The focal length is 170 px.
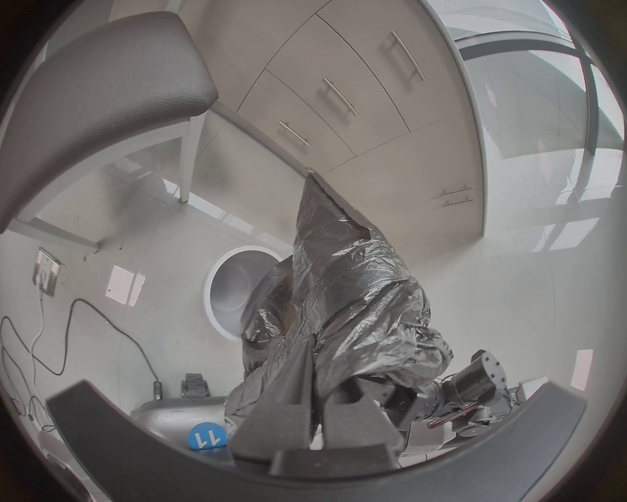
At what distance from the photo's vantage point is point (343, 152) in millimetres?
596

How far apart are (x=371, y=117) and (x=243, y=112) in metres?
0.463

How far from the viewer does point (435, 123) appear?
1.216ft

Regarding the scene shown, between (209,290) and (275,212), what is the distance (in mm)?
487

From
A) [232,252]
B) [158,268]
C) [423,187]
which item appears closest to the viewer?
[232,252]

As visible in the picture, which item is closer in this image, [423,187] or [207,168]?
[207,168]

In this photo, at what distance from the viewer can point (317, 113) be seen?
1.529ft

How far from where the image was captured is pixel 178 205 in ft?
1.500

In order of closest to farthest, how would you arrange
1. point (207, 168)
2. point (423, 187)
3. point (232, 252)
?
point (232, 252) → point (207, 168) → point (423, 187)

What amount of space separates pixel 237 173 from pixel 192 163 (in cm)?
33.2

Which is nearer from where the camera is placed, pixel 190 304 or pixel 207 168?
pixel 190 304

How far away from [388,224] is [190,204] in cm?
100.2

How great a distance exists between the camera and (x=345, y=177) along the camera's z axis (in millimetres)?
721

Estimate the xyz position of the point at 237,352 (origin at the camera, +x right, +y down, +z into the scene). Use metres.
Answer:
(-0.285, 0.378, 0.544)

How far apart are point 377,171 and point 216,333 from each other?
2.876ft

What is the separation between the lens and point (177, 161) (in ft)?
1.480

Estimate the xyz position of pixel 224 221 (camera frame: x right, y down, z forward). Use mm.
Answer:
(-323, -110, 568)

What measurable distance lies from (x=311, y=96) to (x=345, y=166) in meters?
0.317

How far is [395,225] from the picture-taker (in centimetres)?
96.4

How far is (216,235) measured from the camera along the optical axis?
0.544 metres

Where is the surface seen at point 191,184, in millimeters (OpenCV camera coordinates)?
(-428, -238, 489)

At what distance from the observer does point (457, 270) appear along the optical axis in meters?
0.796

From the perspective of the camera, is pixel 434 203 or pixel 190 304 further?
pixel 434 203
